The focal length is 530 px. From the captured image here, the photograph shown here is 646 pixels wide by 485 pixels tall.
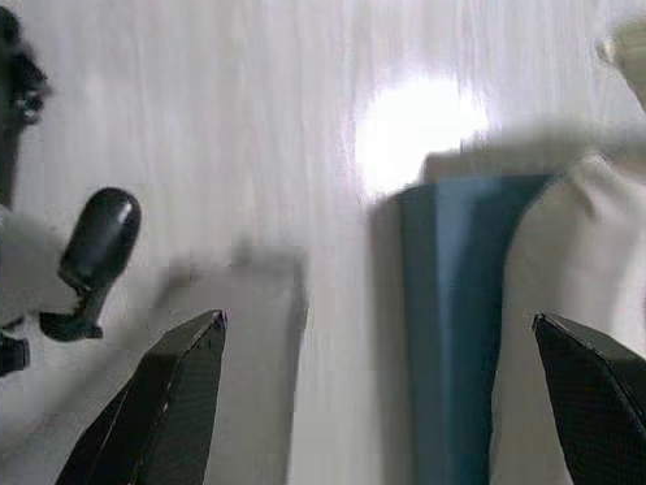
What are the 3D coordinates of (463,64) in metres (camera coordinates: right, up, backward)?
(0.163, 0.206, -0.614)

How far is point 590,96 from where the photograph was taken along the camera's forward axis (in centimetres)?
61.8

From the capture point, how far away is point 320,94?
2.033 feet

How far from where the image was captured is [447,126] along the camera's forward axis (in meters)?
0.622

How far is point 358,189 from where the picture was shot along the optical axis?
0.634 meters

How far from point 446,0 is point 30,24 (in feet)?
1.529

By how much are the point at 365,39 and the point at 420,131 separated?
122mm

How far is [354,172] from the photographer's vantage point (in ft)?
2.073

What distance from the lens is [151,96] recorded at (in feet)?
2.020

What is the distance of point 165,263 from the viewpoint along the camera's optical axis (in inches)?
24.95

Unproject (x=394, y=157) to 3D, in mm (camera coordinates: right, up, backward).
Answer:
(85, 100, -629)

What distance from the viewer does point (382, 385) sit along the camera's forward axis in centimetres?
66.7

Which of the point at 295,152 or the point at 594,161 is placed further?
the point at 295,152

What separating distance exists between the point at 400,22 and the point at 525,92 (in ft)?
0.546

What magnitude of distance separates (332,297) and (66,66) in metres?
0.402

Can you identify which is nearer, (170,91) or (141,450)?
(141,450)

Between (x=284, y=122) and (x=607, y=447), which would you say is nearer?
(x=607, y=447)
